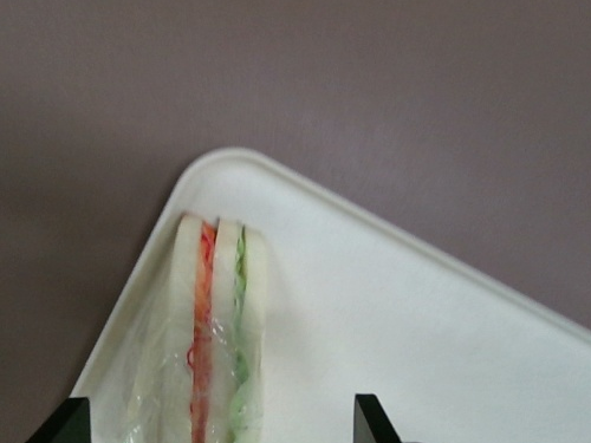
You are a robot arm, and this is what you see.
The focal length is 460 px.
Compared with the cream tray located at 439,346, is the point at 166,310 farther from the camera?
no
